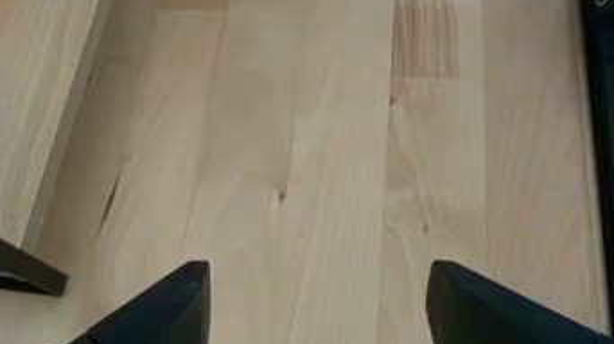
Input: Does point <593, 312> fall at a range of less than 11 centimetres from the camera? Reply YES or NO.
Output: NO.
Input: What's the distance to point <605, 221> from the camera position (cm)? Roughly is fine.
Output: The depth is 28 centimetres.
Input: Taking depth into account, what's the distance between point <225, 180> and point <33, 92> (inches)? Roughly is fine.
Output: I'd say 4 inches.
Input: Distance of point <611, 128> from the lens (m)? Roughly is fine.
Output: Somewhere near 0.29 metres.
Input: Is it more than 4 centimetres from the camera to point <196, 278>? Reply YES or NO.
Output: YES.
